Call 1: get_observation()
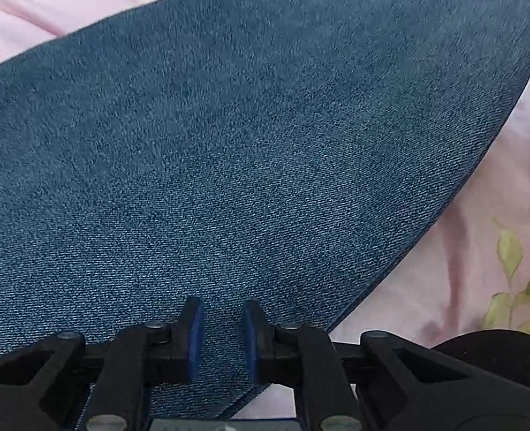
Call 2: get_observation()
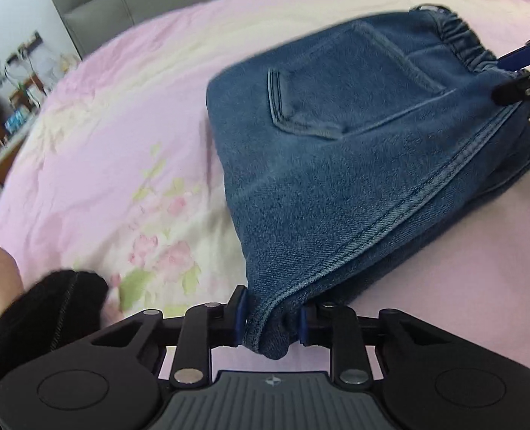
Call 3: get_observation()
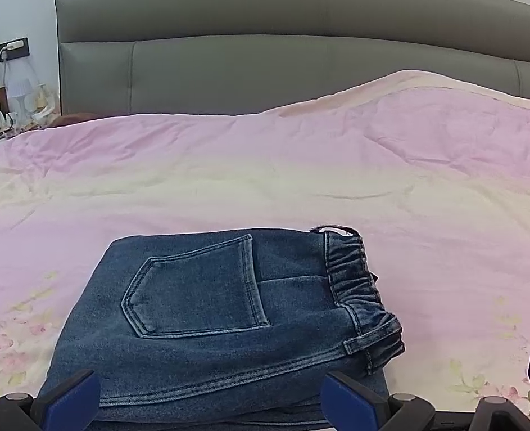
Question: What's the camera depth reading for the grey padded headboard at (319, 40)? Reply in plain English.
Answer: I'd estimate 129.4 centimeters.

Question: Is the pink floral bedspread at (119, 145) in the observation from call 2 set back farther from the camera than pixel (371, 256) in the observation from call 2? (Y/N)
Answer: Y

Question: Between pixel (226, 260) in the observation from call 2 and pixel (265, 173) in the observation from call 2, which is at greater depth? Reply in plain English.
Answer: Pixel (226, 260) in the observation from call 2 is farther.

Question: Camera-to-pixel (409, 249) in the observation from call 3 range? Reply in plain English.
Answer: It's 62.4 centimeters away.

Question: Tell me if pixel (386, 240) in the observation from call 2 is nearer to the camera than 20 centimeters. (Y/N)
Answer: Y

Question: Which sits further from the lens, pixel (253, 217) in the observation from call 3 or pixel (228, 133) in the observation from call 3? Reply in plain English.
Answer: That would be pixel (228, 133) in the observation from call 3.

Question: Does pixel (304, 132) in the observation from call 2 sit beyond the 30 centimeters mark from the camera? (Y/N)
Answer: N

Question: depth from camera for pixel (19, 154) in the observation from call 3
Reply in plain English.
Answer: It's 97.3 centimeters away.

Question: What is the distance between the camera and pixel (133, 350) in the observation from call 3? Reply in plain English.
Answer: It's roughly 39.5 centimeters from the lens.

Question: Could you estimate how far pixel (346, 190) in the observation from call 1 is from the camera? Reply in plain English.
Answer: About 17.6 centimeters from the camera.

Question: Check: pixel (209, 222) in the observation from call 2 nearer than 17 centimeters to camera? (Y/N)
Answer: N

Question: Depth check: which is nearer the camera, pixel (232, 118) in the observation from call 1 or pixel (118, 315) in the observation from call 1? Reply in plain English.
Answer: Pixel (118, 315) in the observation from call 1 is the nearer one.

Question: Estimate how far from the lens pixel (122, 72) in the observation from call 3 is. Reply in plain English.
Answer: Its depth is about 142.4 centimeters.

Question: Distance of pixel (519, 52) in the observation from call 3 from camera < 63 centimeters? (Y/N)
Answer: N

